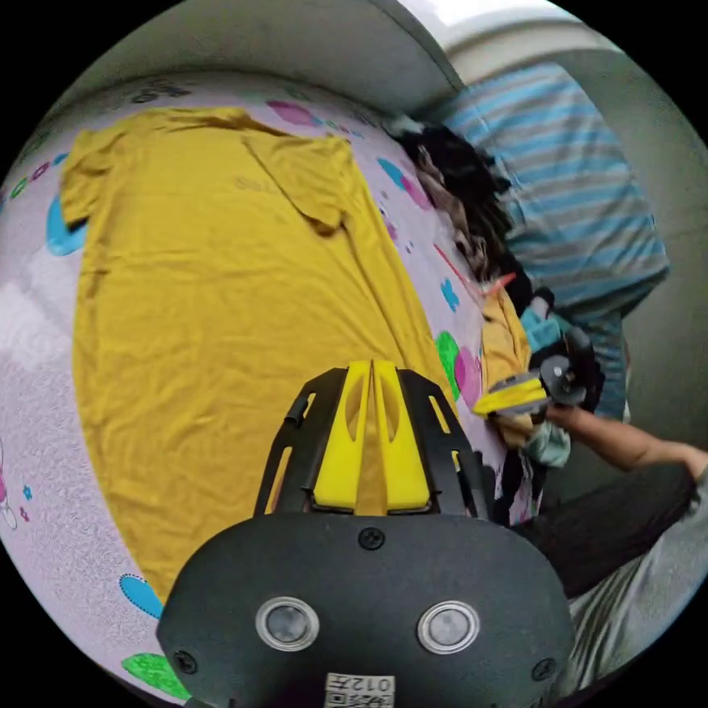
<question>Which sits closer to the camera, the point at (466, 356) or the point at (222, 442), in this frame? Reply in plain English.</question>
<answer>The point at (222, 442), by the look of it.</answer>
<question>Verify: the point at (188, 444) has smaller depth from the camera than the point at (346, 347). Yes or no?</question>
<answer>yes</answer>
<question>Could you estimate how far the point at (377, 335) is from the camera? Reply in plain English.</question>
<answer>That's 13.6 inches.</answer>
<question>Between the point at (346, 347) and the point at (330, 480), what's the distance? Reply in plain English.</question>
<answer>Roughly 9.7 inches.</answer>
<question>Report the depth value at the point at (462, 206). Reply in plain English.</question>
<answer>Estimated at 26.1 inches.</answer>
